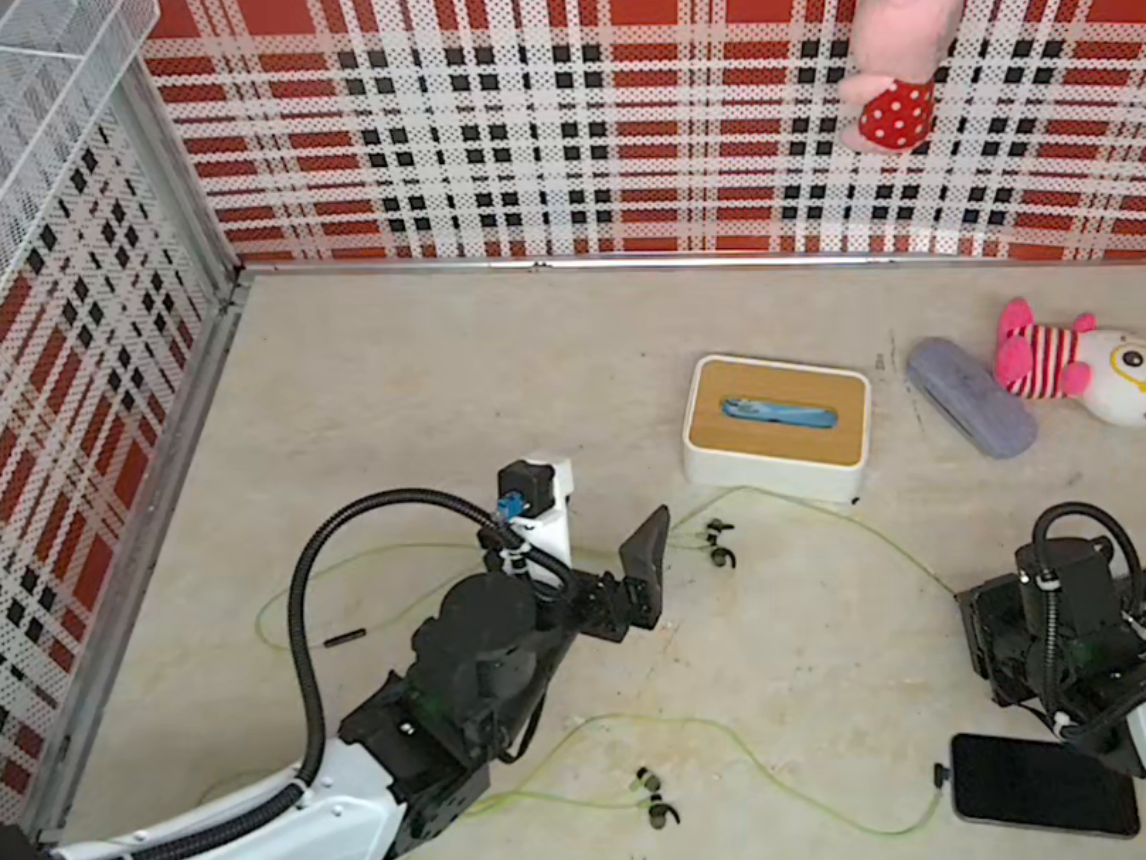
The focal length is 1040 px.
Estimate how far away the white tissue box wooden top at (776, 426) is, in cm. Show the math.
Physical size ~ 18.7 cm
Edges: (682, 412), (870, 440)
Size in pixels = sqrt((870 - 682)**2 + (440 - 412)**2) = 190 px
Depth = focal length * physical size / size in pixels = 1040 * 18.7 / 190 = 102.4 cm
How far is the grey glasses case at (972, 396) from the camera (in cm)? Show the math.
Physical size ~ 17.4 cm
Edges: (914, 339), (1029, 454)
Size in pixels = sqrt((1029 - 914)**2 + (454 - 339)**2) = 163 px
Depth = focal length * physical size / size in pixels = 1040 * 17.4 / 163 = 111.0 cm
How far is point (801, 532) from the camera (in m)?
1.01
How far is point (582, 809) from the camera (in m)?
0.85
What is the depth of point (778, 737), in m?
0.88
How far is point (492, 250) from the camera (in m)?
1.28
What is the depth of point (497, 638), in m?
0.60
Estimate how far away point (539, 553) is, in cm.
67.6
